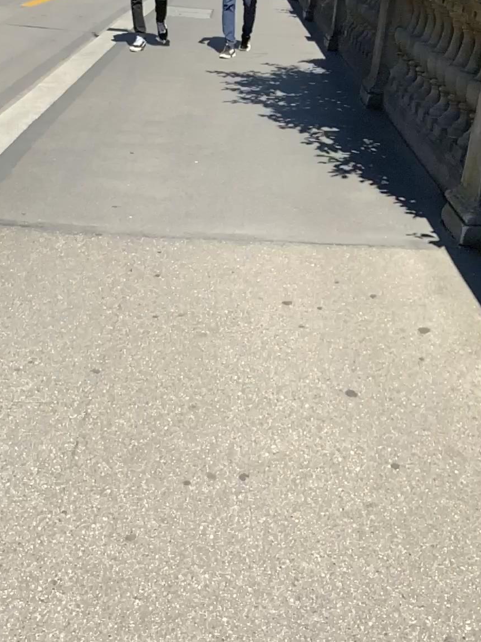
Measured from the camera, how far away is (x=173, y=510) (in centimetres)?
211

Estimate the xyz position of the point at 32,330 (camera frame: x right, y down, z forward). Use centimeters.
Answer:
(-69, 3, 293)

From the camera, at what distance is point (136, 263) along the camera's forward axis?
11.6 feet

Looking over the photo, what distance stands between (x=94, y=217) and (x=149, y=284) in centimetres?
75

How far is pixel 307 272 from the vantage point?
3578 mm

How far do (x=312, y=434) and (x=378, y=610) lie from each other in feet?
2.26

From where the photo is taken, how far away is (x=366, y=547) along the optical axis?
6.68 ft

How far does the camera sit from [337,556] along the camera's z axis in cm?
200

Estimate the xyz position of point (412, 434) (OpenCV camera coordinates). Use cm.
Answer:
(48, 32, 251)

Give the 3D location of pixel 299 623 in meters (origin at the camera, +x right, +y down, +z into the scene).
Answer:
(0.12, 0.61, 1.80)

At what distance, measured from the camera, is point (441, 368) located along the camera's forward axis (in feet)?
9.53

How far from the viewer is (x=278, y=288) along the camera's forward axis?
11.2 ft

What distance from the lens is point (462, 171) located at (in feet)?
14.0

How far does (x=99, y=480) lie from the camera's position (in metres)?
2.20
